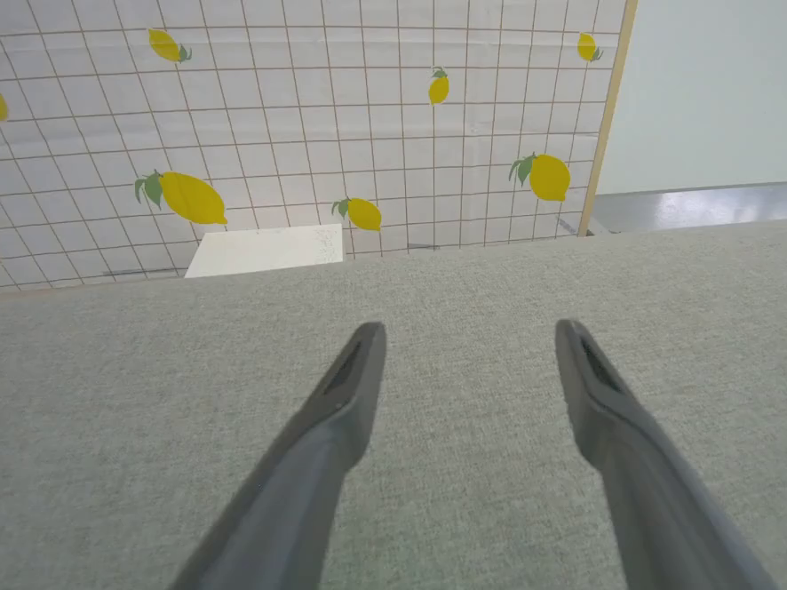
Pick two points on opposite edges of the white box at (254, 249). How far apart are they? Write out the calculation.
Actual span ≈ 22.4 cm
Opposite edges: (194, 255), (342, 242)
Apparent span = √((342 − 194)² + (255 − 242)²) = 149 px
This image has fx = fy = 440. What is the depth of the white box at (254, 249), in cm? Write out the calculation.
Distance from the camera = focal length × actual span ÷ apparent span = 440 × 22.4 ÷ 149 = 66.1 cm
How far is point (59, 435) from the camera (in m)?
0.15
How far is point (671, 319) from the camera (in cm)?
21.2
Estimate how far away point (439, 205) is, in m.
0.78
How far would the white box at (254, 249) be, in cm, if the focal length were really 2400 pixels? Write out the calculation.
Distance from the camera = focal length × actual span ÷ apparent span = 2400 × 22.4 ÷ 149 = 360.8 cm
